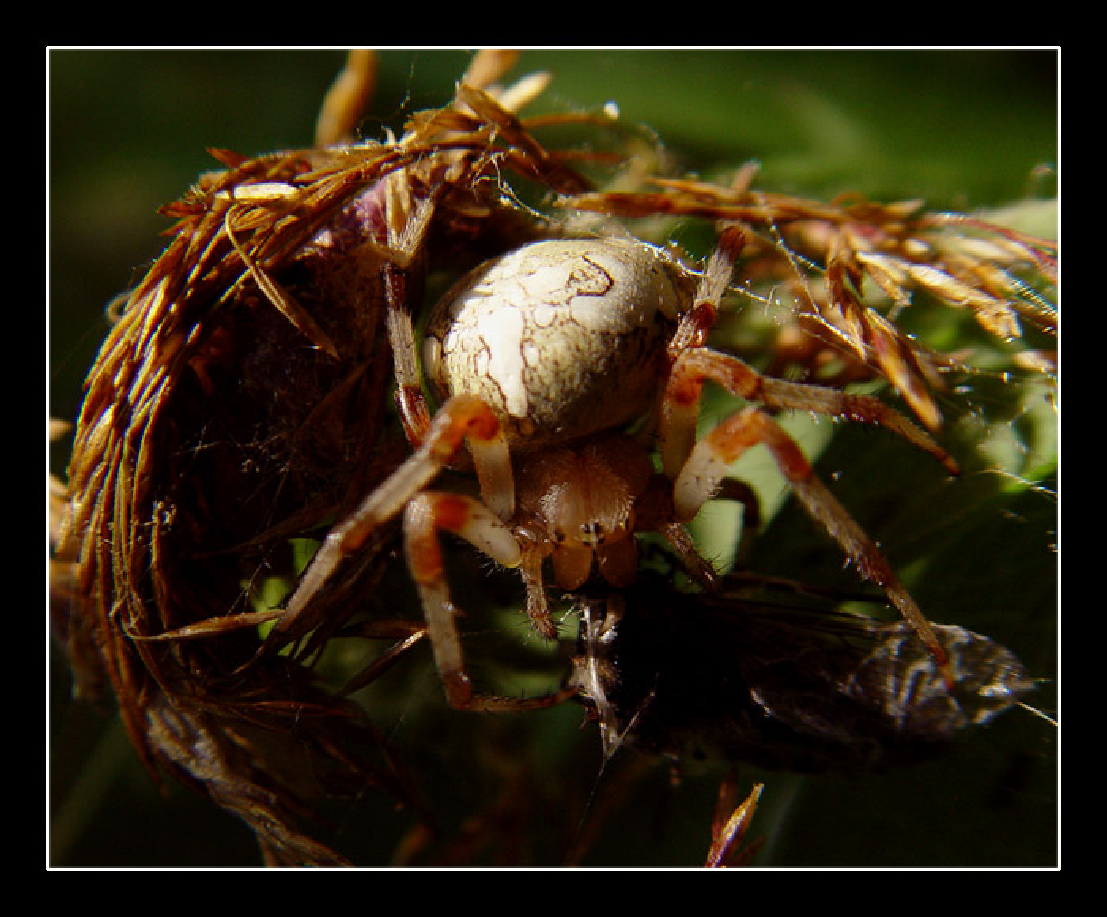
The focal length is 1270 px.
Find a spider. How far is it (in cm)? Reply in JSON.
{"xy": [581, 432], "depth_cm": 4.3}
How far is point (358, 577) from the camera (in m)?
0.042
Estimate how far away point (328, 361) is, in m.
0.042
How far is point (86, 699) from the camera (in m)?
0.050
